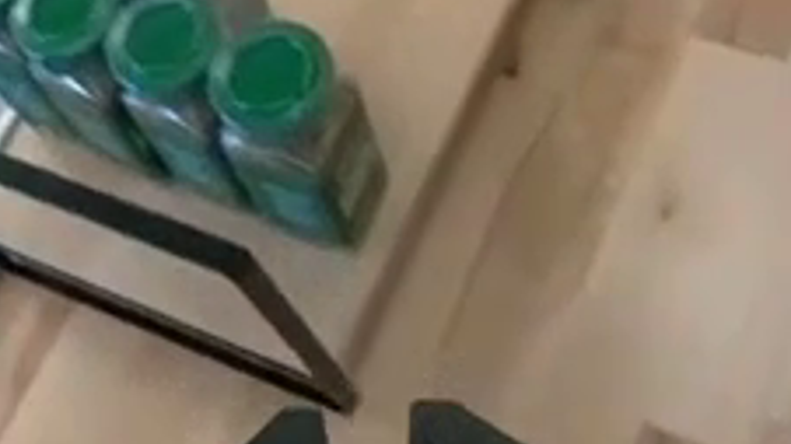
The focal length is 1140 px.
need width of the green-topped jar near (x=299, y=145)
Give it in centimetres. 5.1
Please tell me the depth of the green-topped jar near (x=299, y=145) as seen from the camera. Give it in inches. 15.5
